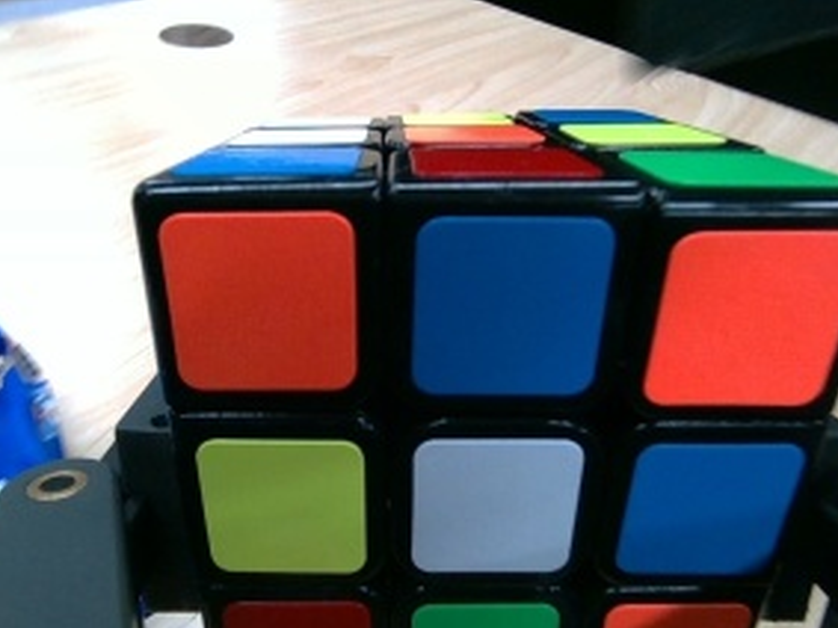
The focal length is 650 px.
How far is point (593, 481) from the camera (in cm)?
6.3
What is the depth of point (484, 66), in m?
0.433
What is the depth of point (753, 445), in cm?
6.1
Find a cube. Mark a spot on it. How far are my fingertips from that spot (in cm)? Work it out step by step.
Where the fingertips would meet: pixel (438, 364), depth ≈ 11.2 cm
Cube: pixel (513, 398), depth ≈ 6.0 cm
Forward = object depth − fingertip depth = 6.0 − 11.2 = -5.2 cm
Right of the fingertips ≈ 0.2 cm
Down from the fingertips ≈ 0.2 cm
Total distance = √(forward² + right² + down²) = √((-5.2)² + 0.2² + 0.2²) = 5.2 cm
